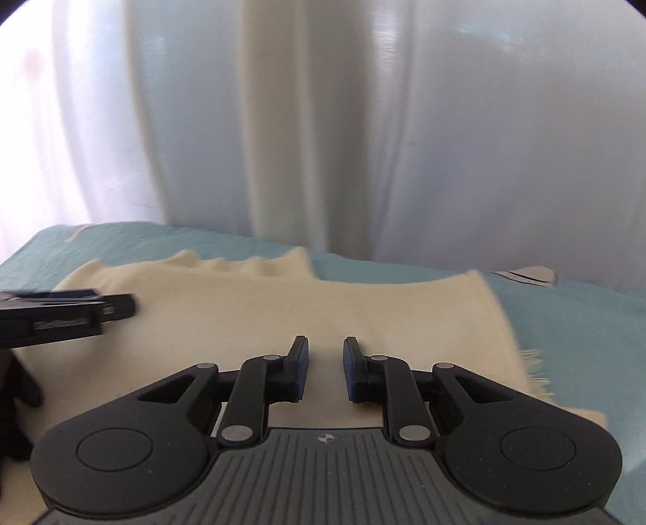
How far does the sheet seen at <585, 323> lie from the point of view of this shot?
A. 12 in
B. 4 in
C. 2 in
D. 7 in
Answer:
D
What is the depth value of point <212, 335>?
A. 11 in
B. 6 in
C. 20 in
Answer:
B
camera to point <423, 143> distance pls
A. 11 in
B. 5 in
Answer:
A
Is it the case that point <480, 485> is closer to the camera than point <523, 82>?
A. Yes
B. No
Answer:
A
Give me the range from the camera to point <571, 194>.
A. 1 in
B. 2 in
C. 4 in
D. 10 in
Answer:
D
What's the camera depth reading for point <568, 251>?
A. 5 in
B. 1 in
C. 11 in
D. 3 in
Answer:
C
